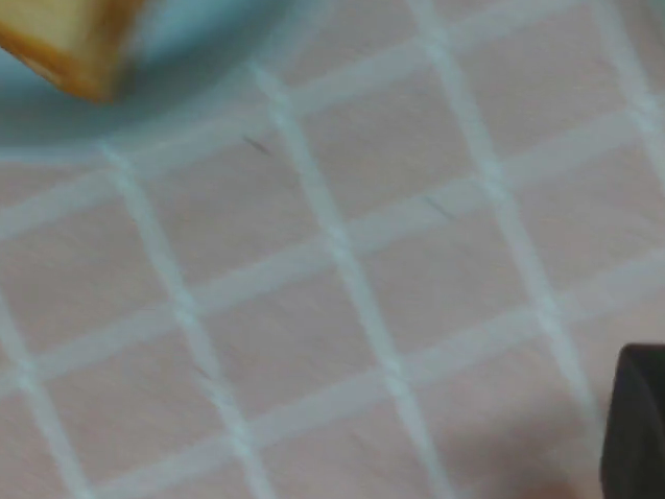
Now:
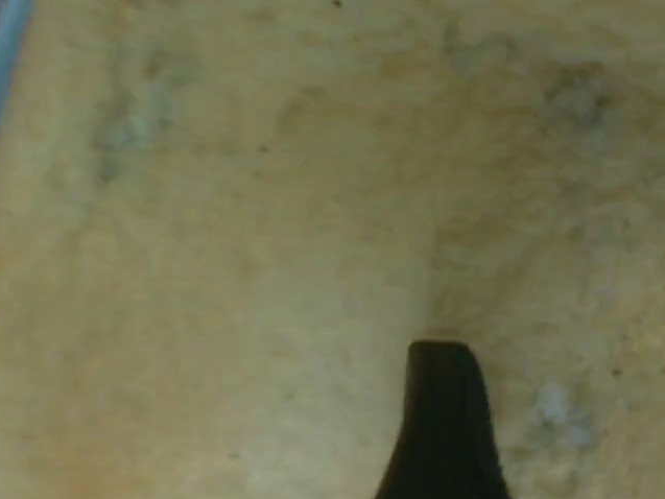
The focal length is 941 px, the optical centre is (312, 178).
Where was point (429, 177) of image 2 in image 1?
out of view
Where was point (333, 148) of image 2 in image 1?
out of view
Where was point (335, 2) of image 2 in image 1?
out of view
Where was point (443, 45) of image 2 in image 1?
out of view
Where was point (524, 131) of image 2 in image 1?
out of view
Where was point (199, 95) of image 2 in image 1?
out of view
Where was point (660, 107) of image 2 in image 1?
out of view
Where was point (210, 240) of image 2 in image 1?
out of view
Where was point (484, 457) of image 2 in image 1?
on the gripper
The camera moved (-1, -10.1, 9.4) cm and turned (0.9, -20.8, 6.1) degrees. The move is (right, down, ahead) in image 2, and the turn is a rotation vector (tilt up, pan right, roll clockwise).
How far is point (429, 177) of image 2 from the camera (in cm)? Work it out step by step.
In image 1: out of view, so can't triangulate
Estimated depth ~ 12.1 cm
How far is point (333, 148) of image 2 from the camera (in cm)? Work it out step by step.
In image 1: out of view, so can't triangulate
Estimated depth ~ 12.3 cm
